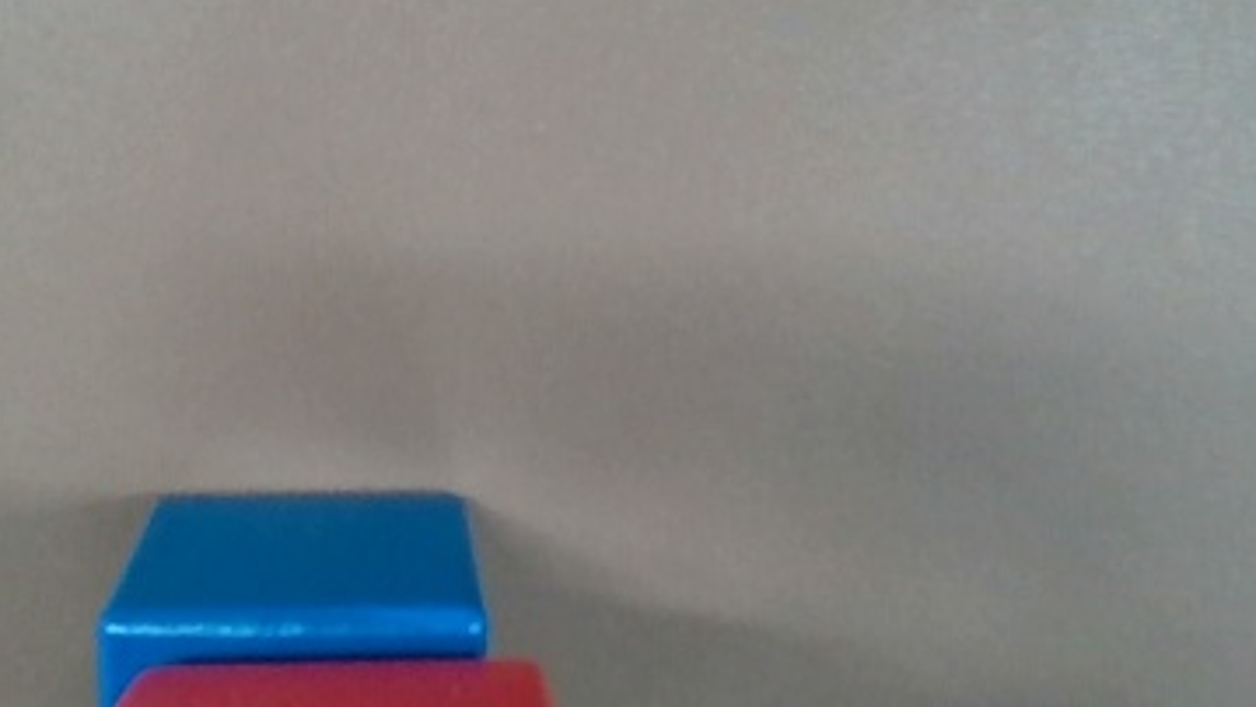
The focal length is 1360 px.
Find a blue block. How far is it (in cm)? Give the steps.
Position in the image: (236, 575)
Opposite edges: (106, 608), (470, 556)
Size in pixels = sqrt((470 - 106)^2 + (608 - 556)^2) = 368 px
Real size ≈ 5.0 cm
Distance from the camera = focal length * real size / size in pixels = 1360 * 5.0 / 368 = 18.5 cm
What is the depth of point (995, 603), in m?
0.223
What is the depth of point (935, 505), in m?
0.219
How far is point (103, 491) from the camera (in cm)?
21.1
